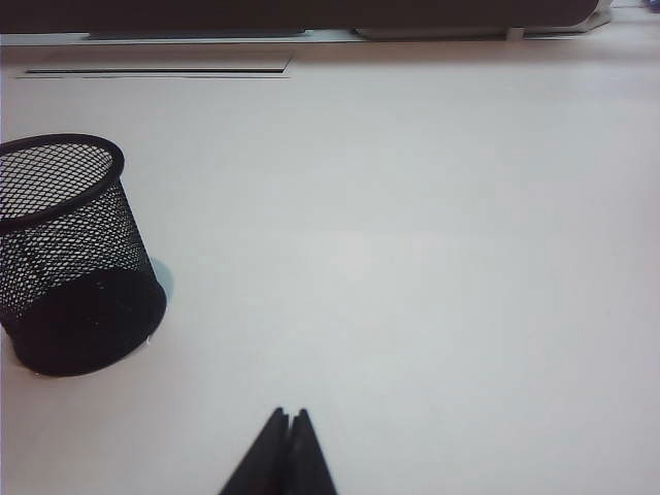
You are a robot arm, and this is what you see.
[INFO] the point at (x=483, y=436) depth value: 21.7 cm.
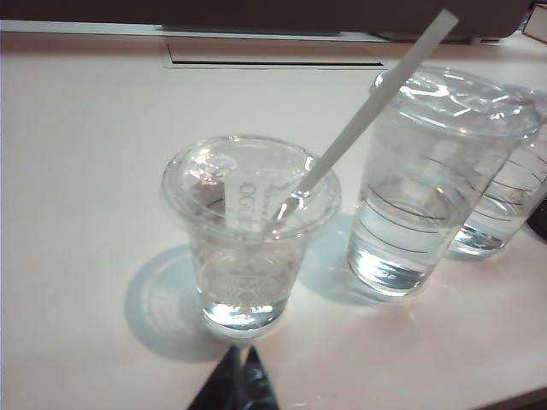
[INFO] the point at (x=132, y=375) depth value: 22.7 cm.
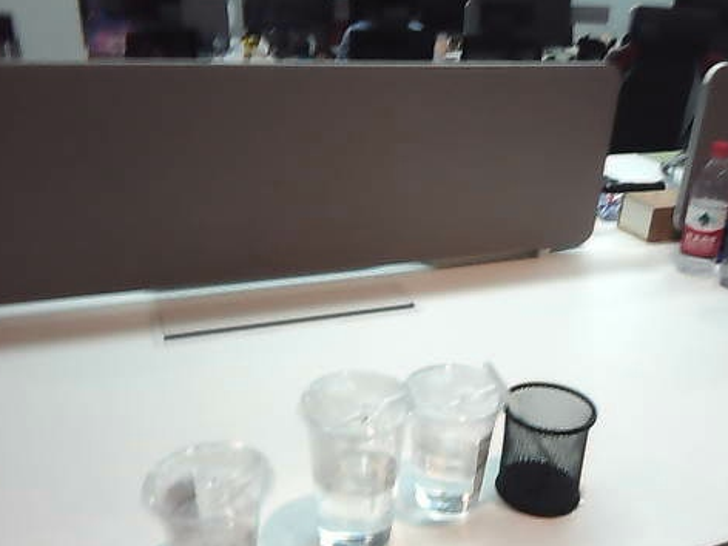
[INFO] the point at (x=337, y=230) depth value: 115.3 cm.
